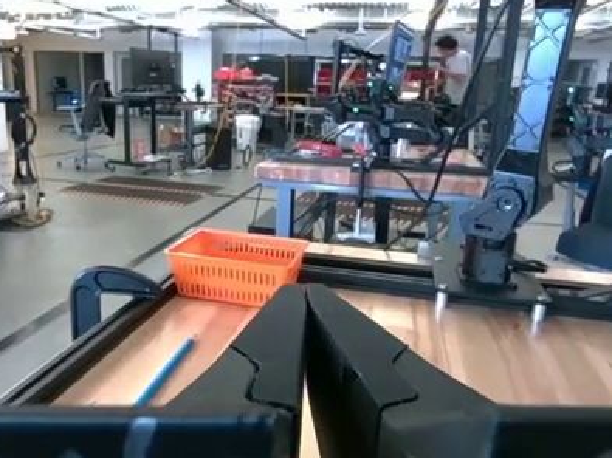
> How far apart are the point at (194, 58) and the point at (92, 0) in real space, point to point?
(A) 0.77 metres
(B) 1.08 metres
(B)
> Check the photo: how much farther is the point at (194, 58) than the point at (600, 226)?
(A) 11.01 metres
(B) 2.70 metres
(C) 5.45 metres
(B)
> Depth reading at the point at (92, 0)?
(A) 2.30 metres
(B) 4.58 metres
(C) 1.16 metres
(B)
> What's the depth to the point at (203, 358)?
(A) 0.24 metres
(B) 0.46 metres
(B)
